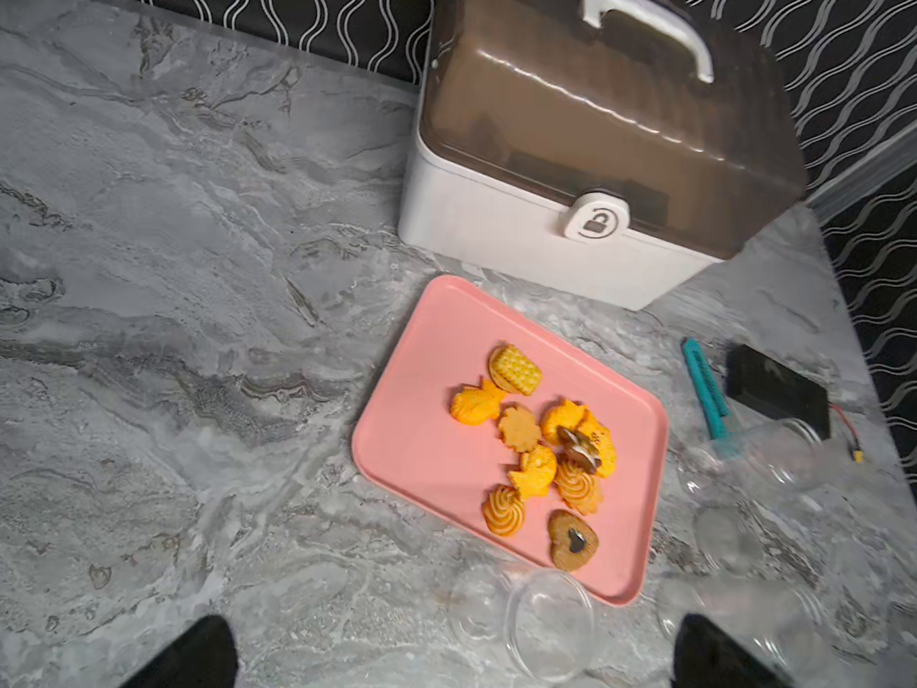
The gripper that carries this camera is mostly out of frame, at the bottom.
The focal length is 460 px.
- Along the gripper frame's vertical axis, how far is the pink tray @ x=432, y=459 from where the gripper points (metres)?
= down: 0.155
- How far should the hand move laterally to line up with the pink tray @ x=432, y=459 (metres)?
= left: 0.022
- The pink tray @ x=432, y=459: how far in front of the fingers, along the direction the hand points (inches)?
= 11.2
